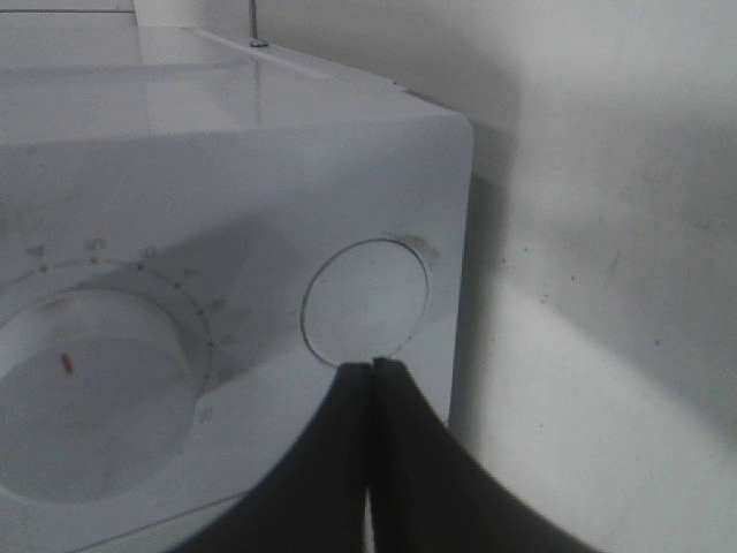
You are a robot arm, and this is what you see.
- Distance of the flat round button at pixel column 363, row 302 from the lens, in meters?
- About 0.145 m.
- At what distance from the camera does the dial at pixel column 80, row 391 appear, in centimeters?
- About 10.3 cm.
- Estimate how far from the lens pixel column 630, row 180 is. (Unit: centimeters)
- About 12.2 cm.
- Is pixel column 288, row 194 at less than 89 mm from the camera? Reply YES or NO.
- NO.
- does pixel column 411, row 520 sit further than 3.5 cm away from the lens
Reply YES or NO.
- YES.
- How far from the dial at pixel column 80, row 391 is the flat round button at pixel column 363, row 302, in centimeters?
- About 6.6 cm.
